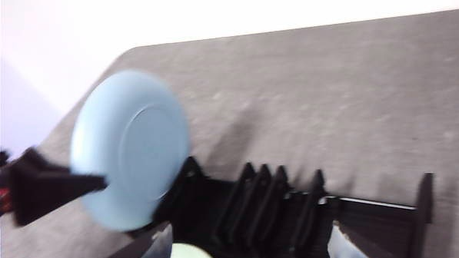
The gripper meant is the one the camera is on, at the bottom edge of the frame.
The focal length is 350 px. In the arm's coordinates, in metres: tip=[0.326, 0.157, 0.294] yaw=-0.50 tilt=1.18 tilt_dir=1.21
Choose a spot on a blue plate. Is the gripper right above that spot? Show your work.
Blue plate: at (131, 137)
Spot straight below the gripper: below the image
Offset right in the image ≈ -0.174 m
Offset up in the image ≈ 0.227 m
Image right, in the arm's axes = (cos(yaw), sin(yaw)) = (cos(-0.50), sin(-0.50)) = (0.878, -0.479)
Image up, in the arm's axes = (-sin(yaw), cos(yaw)) = (0.479, 0.878)
Move = offset right * image right + offset up * image up = -0.174 * (0.878, -0.479) + 0.227 * (0.479, 0.878) = (-0.044, 0.283) m
Goal = tip + move = (0.326, 0.157) + (-0.044, 0.283) = (0.282, 0.440) m
Distance to move = sqrt((-0.044)^2 + 0.283^2) = 0.286 m
Lined up (within 0.02 m)? 0.286 >= 0.02, so no
